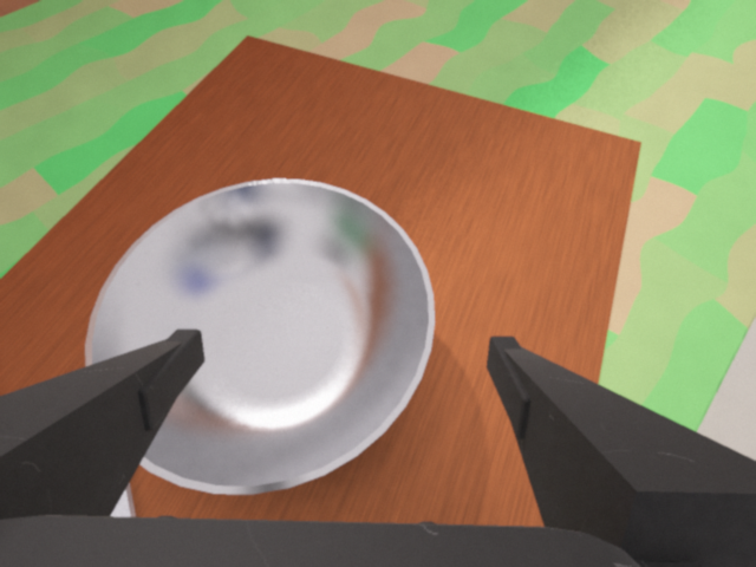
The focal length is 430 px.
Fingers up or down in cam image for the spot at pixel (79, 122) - Up.
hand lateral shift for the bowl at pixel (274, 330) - Left: 5.1 centimeters.
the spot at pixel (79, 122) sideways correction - Left: 23.1 centimeters.
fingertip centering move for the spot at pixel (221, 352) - Left: 7.9 centimeters, then down: 5.3 centimeters.
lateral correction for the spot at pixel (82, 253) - Left.
